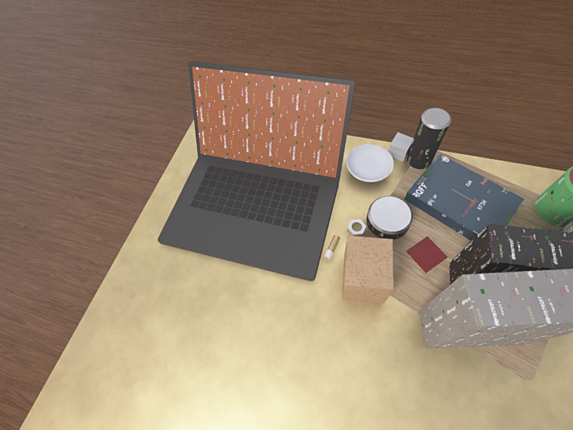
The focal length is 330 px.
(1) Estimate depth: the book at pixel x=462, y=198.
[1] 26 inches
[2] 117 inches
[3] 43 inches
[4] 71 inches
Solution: 1
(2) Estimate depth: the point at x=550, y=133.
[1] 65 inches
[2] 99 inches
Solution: 1
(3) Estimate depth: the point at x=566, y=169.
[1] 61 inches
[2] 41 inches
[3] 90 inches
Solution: 1
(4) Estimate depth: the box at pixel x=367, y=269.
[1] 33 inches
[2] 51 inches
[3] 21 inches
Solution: 3
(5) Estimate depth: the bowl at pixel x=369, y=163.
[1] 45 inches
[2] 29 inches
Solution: 2
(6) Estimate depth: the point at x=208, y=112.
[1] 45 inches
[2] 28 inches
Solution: 2
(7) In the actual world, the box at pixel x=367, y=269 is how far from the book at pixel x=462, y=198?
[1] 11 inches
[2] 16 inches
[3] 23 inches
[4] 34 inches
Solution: 1
